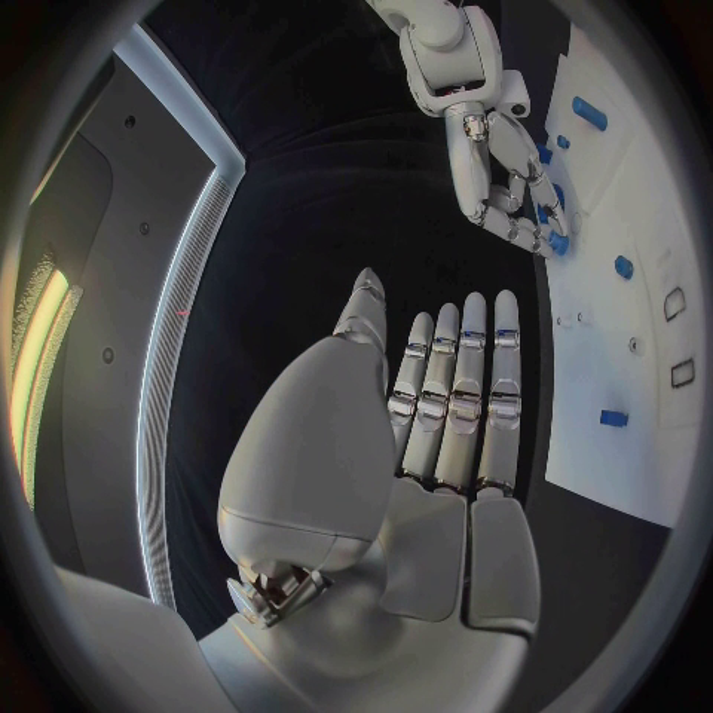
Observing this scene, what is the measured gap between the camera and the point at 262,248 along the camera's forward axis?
911 millimetres

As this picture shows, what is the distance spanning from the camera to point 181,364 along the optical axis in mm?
955

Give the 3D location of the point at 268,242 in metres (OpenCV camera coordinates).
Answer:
(-0.466, -0.462, 0.906)

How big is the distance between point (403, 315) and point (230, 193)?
62.48 inches

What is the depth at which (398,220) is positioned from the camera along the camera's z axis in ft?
2.284

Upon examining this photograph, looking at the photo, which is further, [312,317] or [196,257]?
[196,257]

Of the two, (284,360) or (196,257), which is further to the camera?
(196,257)

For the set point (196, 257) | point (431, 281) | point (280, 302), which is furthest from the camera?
point (196, 257)

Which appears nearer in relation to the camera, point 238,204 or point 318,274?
point 318,274

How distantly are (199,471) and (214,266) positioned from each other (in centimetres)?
97.1

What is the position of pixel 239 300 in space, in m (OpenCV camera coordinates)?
(-0.586, -0.219, 0.875)

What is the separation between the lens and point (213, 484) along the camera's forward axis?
694 millimetres

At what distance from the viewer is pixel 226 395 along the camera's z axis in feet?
2.547

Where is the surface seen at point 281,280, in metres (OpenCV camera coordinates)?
(-0.336, -0.263, 0.808)

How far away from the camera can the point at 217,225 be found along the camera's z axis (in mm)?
1160

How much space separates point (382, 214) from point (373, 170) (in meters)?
0.273

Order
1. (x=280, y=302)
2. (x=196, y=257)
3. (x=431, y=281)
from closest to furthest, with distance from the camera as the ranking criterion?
(x=431, y=281), (x=280, y=302), (x=196, y=257)

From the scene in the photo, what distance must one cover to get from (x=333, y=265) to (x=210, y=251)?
1087 millimetres

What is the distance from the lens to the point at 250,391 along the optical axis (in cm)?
73.6

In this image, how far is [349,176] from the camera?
0.843 m

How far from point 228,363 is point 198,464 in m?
0.450

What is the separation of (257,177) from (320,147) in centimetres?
54.3

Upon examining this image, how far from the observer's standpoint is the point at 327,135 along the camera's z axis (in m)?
1.024
